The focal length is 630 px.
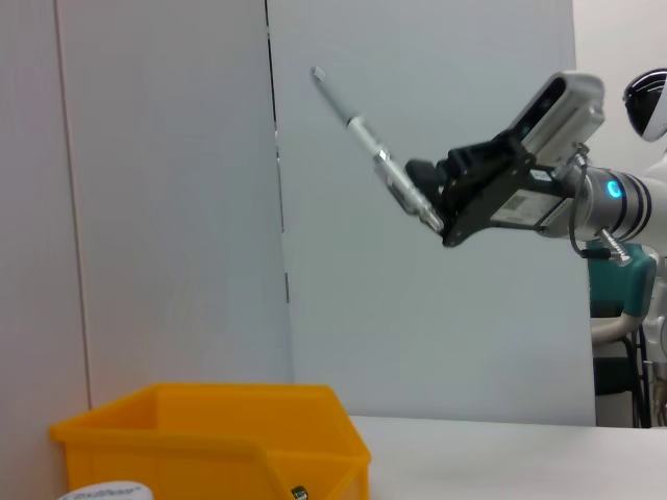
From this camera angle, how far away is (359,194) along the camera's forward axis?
0.87 meters

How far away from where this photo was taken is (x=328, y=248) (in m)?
0.89

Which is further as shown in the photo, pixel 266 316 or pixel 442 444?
pixel 266 316

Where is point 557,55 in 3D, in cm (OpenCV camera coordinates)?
(28.0, -24.0, 77.9)

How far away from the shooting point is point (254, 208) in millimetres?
835

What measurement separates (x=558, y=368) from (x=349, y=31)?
0.52 m

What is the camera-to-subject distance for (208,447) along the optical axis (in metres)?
0.45

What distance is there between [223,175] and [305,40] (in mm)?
248

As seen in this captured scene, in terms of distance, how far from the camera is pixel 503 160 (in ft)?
1.52

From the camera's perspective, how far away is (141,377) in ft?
1.99

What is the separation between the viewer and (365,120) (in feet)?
2.82

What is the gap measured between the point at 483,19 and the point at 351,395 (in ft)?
1.73

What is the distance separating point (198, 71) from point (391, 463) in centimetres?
48.9

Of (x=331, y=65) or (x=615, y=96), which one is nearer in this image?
(x=331, y=65)

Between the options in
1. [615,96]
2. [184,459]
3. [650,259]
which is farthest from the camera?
[615,96]

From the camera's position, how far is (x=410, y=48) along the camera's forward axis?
83.3 cm

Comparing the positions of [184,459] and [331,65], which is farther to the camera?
[331,65]

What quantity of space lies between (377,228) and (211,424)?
37.7 centimetres

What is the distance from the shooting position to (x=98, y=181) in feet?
1.85

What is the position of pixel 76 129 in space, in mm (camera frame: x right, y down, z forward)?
(-212, -105, 543)

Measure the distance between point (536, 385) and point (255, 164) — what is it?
46.4cm

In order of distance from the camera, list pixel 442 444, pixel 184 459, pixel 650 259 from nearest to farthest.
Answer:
pixel 184 459
pixel 442 444
pixel 650 259

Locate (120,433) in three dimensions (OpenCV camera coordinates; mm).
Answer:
(-153, 135, 475)
